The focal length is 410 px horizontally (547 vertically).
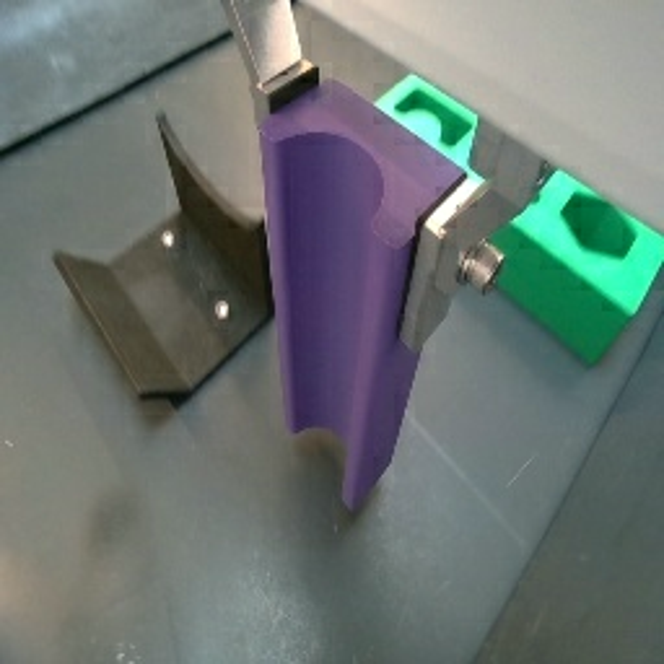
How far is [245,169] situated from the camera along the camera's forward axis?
0.387 metres

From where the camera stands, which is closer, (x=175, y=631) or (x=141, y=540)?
(x=175, y=631)

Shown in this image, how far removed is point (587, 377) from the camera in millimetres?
293

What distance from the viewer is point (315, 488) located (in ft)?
0.838

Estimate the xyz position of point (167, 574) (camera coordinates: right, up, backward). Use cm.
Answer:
(-9.0, -10.3, -23.2)

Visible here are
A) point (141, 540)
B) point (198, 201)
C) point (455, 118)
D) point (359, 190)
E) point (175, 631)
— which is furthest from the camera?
point (455, 118)

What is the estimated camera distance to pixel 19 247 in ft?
1.112

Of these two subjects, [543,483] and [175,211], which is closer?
[543,483]

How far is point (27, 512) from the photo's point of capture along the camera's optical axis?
245 millimetres

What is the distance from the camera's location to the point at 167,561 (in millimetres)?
235

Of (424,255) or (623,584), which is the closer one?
(424,255)

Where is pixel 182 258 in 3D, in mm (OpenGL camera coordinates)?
(-114, 46, -327)

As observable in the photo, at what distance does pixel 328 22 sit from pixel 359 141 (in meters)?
0.459

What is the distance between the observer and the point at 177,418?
0.274m

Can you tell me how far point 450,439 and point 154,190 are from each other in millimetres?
302

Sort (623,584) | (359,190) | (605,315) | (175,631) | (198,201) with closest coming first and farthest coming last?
(359,190) < (623,584) < (175,631) < (605,315) < (198,201)

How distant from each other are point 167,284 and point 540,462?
0.285 metres

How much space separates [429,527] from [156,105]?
1.340 feet

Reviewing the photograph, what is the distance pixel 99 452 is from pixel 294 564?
0.454 feet

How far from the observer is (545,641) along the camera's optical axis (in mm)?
197

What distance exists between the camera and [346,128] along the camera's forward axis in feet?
0.445

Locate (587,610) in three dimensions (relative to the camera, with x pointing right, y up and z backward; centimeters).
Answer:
(12.8, -10.1, -19.6)

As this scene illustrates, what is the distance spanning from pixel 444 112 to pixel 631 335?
0.202 metres
